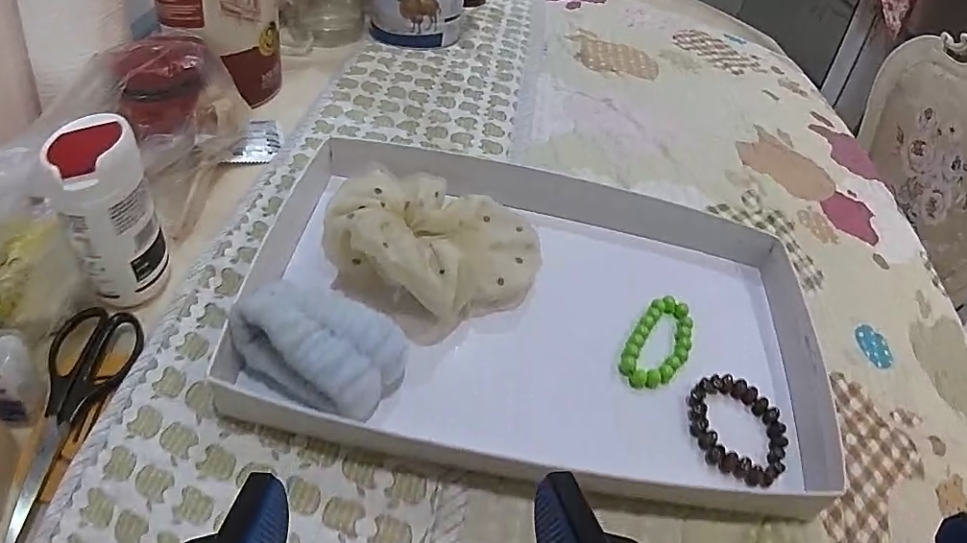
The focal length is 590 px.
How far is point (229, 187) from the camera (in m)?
0.405
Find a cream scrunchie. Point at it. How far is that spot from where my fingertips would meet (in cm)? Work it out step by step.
Where the fingertips would meet: at (411, 488), depth ≈ 13.1 cm
Cream scrunchie: at (437, 247), depth ≈ 32.2 cm
Forward = object depth - fingertip depth = 32.2 - 13.1 = 19.1 cm
Right of the fingertips ≈ 1.4 cm
Down from the fingertips ≈ -8.3 cm
Distance = √(forward² + right² + down²) = √(19.1² + 1.4² + (-8.3)²) = 20.9 cm
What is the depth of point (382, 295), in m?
0.325
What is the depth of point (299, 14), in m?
0.545
